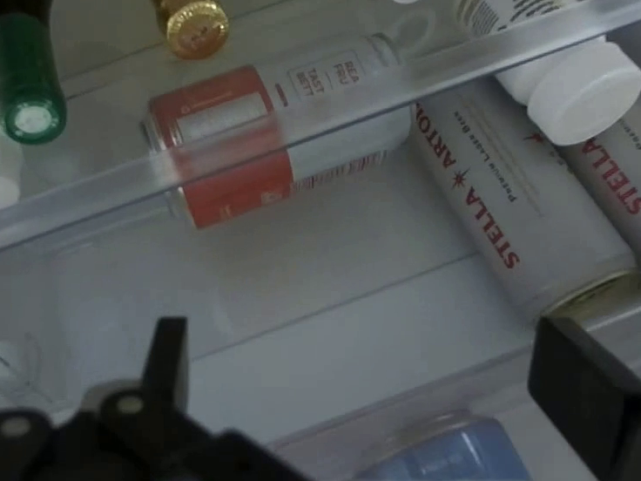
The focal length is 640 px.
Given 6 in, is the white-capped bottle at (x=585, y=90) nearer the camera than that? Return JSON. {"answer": false}
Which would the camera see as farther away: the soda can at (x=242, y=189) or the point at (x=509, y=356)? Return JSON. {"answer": "soda can at (x=242, y=189)"}
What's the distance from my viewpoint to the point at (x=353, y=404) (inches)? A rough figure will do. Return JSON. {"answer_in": 12}
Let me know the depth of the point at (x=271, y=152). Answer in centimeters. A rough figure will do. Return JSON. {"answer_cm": 27}
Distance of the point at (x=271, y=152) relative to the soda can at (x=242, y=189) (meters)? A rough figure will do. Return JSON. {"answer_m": 0.03}
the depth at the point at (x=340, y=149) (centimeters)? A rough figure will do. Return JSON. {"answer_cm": 30}
